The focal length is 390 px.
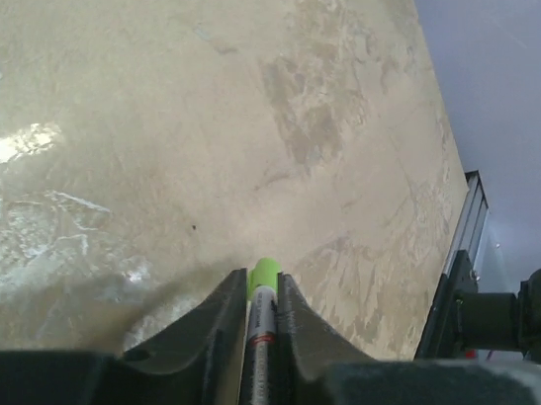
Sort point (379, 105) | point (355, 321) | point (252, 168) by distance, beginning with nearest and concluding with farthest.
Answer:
1. point (252, 168)
2. point (355, 321)
3. point (379, 105)

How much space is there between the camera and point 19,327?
127 mm

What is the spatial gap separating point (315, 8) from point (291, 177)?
152mm

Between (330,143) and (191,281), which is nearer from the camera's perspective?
(191,281)

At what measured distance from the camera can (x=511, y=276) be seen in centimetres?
68.4

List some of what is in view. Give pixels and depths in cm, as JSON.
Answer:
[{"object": "marker", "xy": [261, 304], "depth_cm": 12.1}]

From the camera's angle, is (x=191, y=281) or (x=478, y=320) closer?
(x=191, y=281)

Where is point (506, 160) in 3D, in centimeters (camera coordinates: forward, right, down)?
(60.2, 37.8, -6.7)

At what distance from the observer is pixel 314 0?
31.1cm

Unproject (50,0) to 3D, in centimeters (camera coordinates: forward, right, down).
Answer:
(15.4, -8.5, -7.8)

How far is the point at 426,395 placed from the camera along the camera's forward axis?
34mm

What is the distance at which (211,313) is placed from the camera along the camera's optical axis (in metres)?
0.096

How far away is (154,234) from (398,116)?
326 mm

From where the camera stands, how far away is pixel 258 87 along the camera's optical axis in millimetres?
242

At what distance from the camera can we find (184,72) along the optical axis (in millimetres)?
198

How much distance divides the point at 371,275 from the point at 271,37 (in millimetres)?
198

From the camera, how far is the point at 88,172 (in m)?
0.154

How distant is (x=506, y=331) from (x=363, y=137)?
0.254 metres
